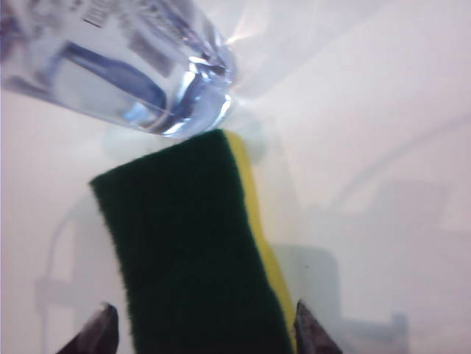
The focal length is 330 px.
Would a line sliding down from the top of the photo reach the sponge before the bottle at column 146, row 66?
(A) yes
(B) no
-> (B) no
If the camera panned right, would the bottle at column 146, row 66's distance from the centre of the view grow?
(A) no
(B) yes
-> (B) yes
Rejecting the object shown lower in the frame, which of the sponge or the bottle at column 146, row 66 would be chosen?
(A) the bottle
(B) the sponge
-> (A) the bottle
